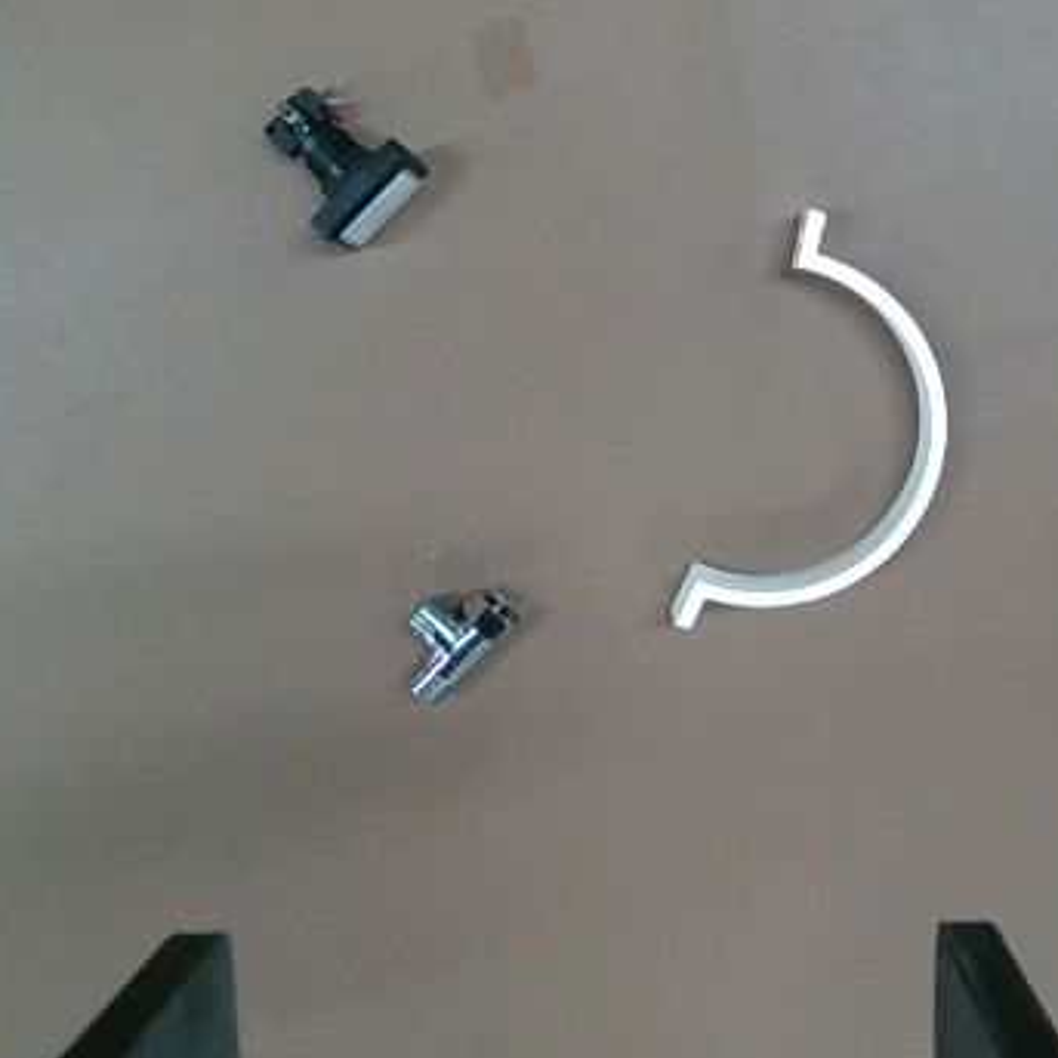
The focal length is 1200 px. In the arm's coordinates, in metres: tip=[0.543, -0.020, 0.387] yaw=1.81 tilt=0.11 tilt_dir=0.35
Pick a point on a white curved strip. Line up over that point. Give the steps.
White curved strip: pixel (707, 584)
Where the gripper would land: (632, 471)
Offset right in the picture ~ 0.032 m
Offset up in the picture ~ -0.049 m
Picture right, in the arm's axes = (cos(yaw), sin(yaw)) = (cos(1.81), sin(1.81)) = (-0.237, 0.972)
Picture up, in the arm's axes = (-sin(yaw), cos(yaw)) = (-0.972, -0.237)
Move = offset right * picture right + offset up * picture up = 0.032 * (-0.237, 0.972) + (-0.049) * (-0.972, -0.237) = (0.040, 0.043) m
Goal = tip + move = (0.543, -0.020) + (0.040, 0.043) = (0.583, 0.023) m
Distance to move = sqrt(0.040**2 + 0.043**2) = 0.059 m
Lined up to begin with (within 0.02 m)? 0.059 >= 0.02, so no
